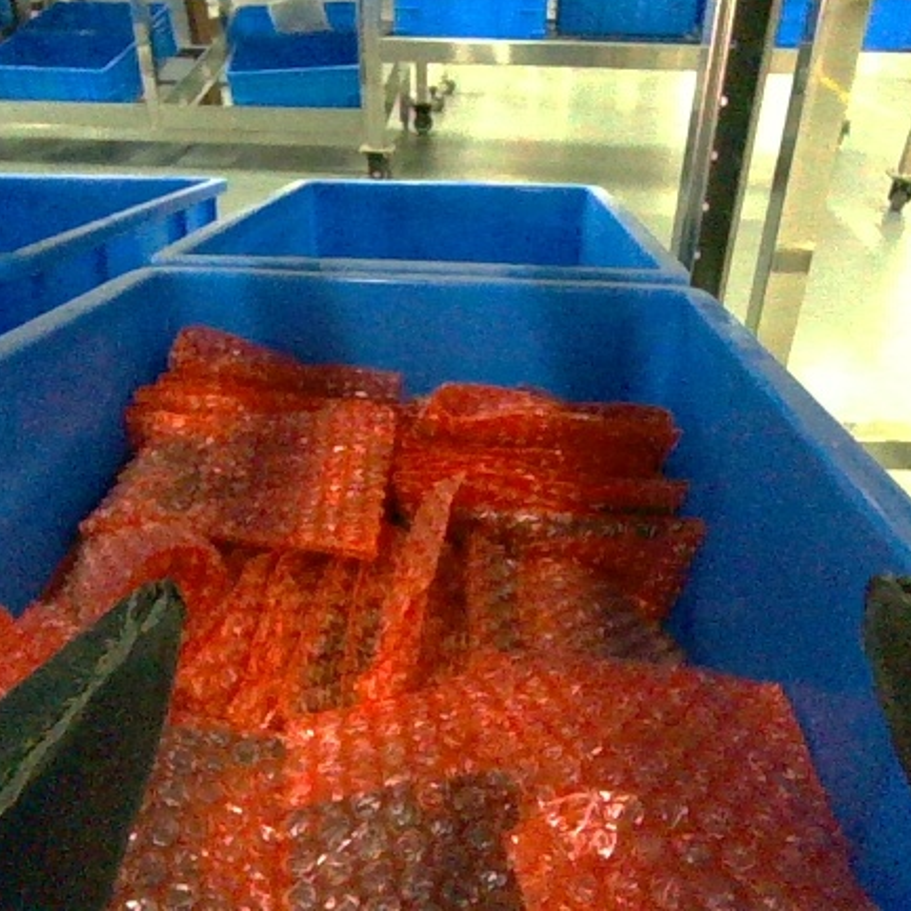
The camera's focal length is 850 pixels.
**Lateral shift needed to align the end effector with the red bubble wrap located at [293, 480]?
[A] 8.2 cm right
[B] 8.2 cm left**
B

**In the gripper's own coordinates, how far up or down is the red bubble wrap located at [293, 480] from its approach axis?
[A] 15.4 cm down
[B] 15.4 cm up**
A

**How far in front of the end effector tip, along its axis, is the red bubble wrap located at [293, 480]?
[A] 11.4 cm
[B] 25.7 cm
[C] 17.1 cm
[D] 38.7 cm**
B

